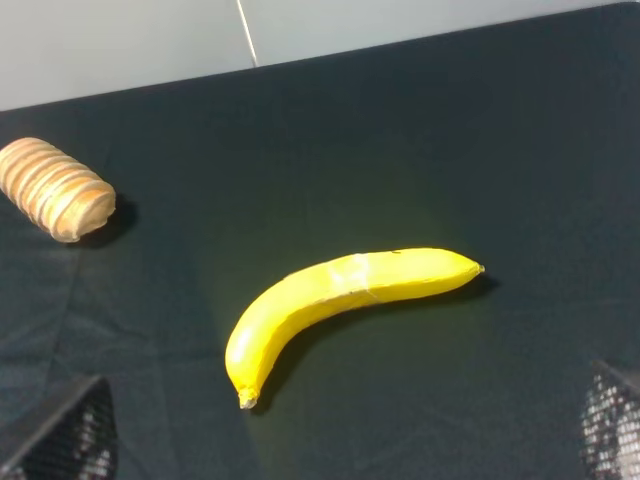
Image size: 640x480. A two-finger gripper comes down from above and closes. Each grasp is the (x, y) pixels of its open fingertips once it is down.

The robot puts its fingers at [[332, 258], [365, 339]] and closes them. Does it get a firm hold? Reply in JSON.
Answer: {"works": true}

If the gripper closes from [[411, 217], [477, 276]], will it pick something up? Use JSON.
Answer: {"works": false, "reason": "finger_hits_object"}

